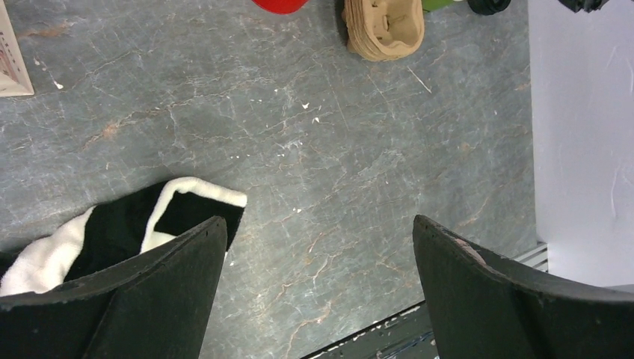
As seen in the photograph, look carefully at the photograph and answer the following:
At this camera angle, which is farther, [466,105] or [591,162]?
[591,162]

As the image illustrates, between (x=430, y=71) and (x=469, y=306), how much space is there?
549 mm

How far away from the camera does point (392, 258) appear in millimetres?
537

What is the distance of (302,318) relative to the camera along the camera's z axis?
453mm

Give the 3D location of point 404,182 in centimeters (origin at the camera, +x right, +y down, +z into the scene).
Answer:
(13.9, 0.3, 54.6)

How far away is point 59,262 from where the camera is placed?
289 millimetres

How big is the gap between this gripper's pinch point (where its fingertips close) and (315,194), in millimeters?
308

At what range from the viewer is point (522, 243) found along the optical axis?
74.9cm

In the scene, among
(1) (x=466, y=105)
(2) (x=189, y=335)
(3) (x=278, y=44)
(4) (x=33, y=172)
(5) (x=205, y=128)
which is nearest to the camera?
(2) (x=189, y=335)

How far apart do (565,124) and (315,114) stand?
625mm

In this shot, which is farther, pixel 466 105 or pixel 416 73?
pixel 466 105

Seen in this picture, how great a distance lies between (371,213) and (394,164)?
9.1 cm

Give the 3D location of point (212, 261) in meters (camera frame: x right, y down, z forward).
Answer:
(-0.043, 0.032, 0.128)

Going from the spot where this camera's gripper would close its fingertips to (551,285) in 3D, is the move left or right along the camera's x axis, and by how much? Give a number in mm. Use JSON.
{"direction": "right", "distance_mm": 52}

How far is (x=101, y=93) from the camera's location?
32.4 centimetres

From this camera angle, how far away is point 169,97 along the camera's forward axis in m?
0.356

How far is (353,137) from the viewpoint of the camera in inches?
19.16

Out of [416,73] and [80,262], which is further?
[416,73]

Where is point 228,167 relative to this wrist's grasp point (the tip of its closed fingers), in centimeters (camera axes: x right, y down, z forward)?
(-11.2, -3.5, 24.4)

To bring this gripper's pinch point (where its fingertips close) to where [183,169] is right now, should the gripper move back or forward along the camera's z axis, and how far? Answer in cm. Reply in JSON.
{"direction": "forward", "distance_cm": 21.8}

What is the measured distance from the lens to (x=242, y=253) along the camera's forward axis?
1.332 feet

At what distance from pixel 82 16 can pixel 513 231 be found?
2.723 ft

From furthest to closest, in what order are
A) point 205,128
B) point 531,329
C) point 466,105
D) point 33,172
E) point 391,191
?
point 466,105
point 391,191
point 205,128
point 33,172
point 531,329

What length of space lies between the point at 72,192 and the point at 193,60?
18.6cm

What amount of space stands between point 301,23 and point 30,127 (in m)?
0.324

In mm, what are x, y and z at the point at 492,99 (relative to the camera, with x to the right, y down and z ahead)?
(353, -169, 666)

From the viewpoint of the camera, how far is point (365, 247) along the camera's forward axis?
507mm
